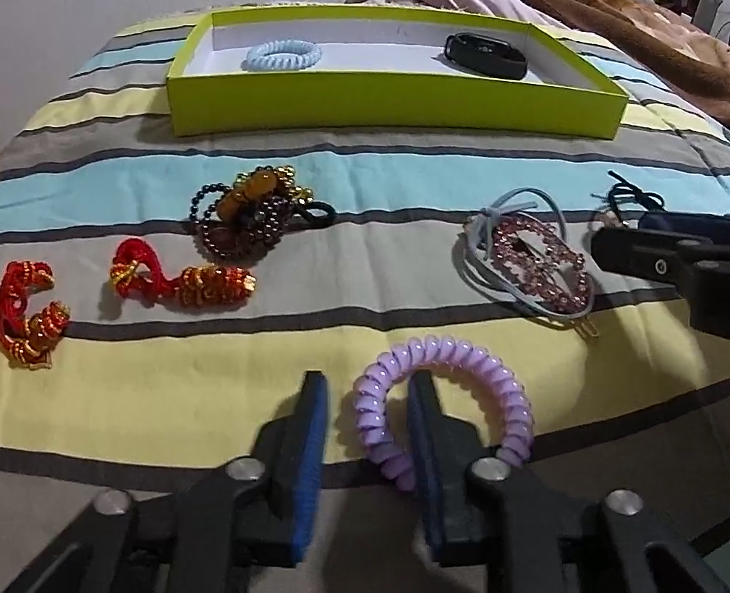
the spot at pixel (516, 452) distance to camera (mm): 115
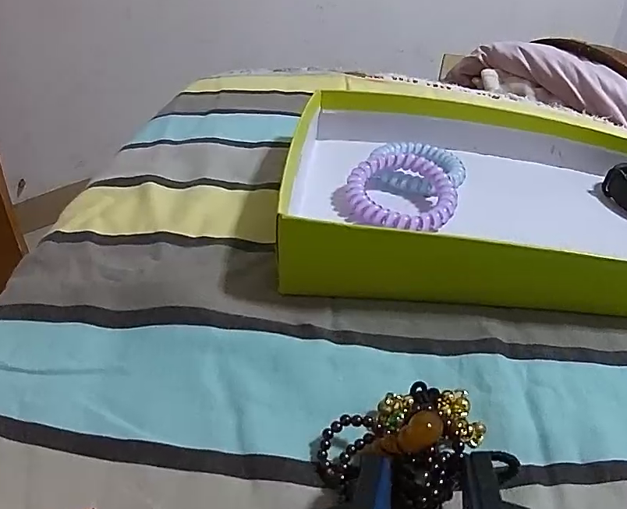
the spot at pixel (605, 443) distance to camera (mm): 128
